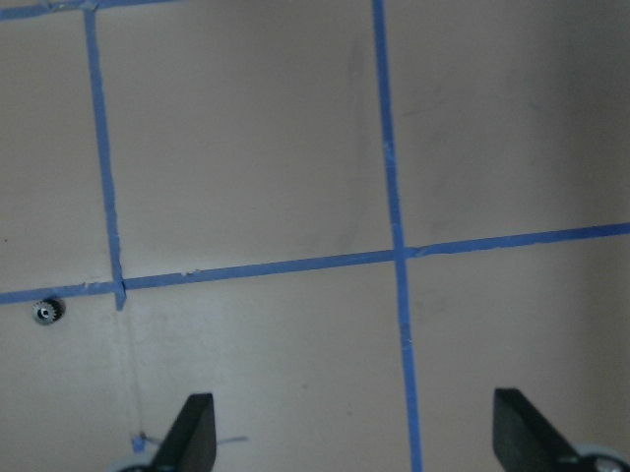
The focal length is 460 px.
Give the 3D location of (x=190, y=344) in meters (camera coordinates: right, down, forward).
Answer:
(-0.112, 0.096, 0.406)

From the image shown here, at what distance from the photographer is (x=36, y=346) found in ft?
1.321

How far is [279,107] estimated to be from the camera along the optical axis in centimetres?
39.4

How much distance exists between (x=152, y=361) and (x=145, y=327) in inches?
1.21

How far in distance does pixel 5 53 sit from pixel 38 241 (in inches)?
6.38

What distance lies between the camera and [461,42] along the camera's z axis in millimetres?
394

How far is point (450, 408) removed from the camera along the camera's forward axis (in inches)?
16.36

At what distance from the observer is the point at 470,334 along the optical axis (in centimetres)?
41.2

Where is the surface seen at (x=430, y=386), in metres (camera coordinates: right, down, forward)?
(0.103, 0.137, 0.414)

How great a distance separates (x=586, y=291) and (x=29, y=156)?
0.504m

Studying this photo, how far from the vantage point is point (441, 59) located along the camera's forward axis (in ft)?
1.296

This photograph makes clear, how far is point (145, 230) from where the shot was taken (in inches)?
15.68

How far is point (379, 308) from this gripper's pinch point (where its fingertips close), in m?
0.252

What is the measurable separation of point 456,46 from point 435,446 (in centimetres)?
35.7

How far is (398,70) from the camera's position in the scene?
395 mm

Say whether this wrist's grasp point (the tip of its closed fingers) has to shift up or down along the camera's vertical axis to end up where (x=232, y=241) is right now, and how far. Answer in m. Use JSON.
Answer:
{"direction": "up", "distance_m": 0.053}

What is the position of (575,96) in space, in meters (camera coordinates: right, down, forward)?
(0.226, -0.122, 0.400)

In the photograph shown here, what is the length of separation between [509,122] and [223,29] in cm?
25.9

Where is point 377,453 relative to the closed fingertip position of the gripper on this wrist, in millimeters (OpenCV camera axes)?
(43, 141, 257)

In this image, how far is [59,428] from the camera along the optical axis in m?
0.408

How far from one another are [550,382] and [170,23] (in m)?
0.461

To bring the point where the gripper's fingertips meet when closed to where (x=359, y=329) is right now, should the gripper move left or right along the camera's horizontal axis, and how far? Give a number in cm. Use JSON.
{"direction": "right", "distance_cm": 2.6}
